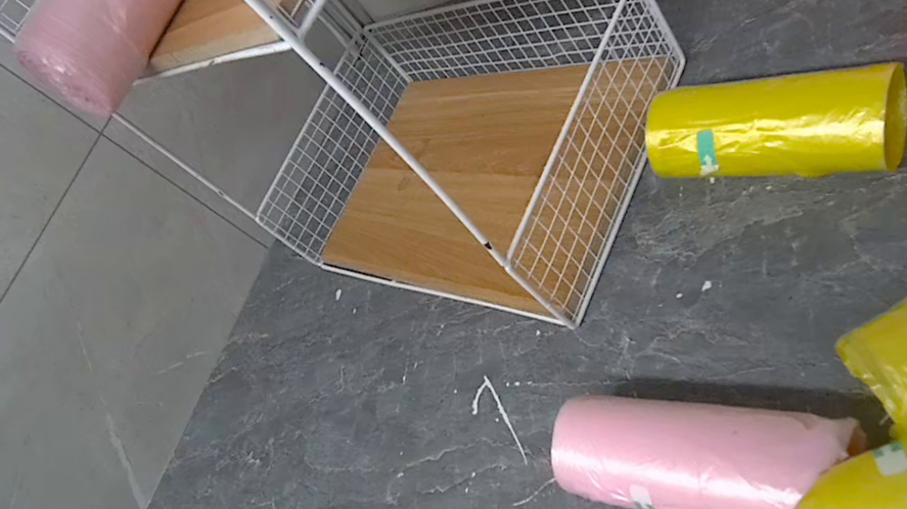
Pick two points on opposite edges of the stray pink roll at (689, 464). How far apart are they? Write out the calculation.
Physical span ~ 12.2 cm
Edge pixels: (552, 446), (815, 481)
Span in the image = sqrt((815 - 552)**2 + (481 - 446)**2) = 265 px
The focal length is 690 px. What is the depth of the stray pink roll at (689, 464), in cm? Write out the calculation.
Distance = focal length * physical span / span in the image = 690 * 12.2 / 265 = 31.8 cm
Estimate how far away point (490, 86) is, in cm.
59.6
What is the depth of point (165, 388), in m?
0.732
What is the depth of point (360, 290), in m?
0.595
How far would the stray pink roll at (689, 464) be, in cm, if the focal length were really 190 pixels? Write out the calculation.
Distance = focal length * physical span / span in the image = 190 * 12.2 / 265 = 8.7 cm
